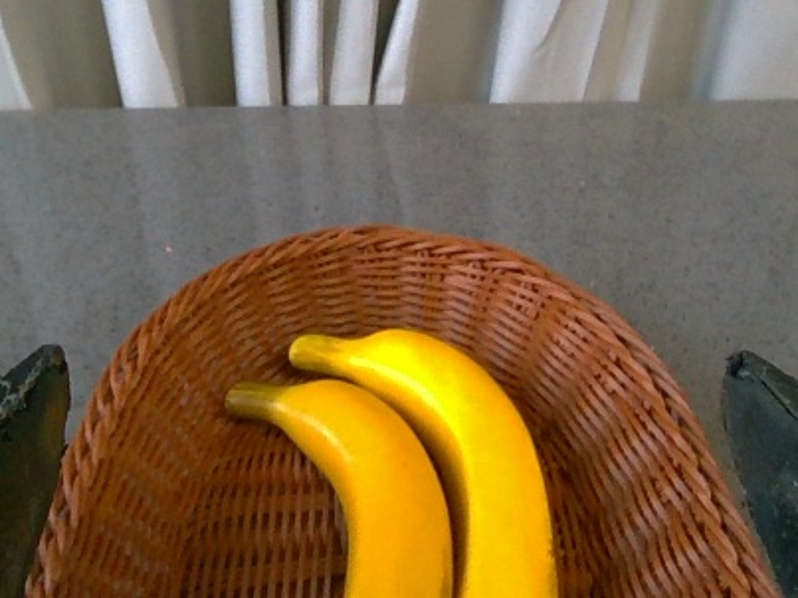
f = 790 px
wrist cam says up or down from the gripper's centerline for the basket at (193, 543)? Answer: down
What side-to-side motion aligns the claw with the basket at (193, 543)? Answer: left 6.5 centimeters
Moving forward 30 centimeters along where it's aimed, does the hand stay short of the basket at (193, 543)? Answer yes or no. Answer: no
